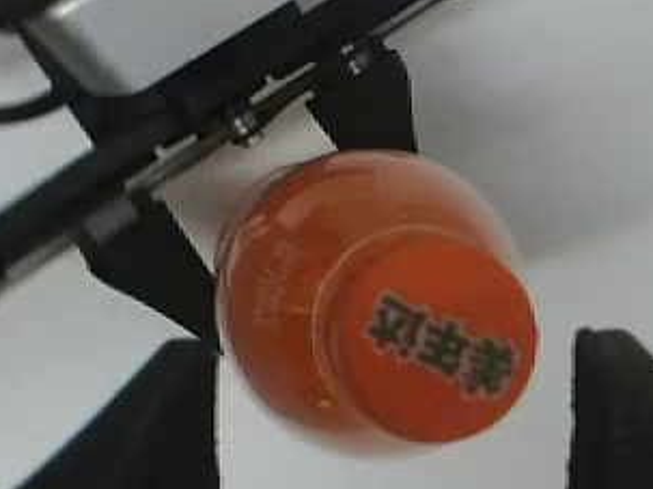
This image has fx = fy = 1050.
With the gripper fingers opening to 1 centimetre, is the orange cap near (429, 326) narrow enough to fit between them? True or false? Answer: False.
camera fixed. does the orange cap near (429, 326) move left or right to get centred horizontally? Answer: Left.
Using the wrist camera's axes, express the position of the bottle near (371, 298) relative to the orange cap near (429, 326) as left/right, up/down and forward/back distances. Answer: Left 0.8 centimetres / up 0.4 centimetres / back 0.0 centimetres.
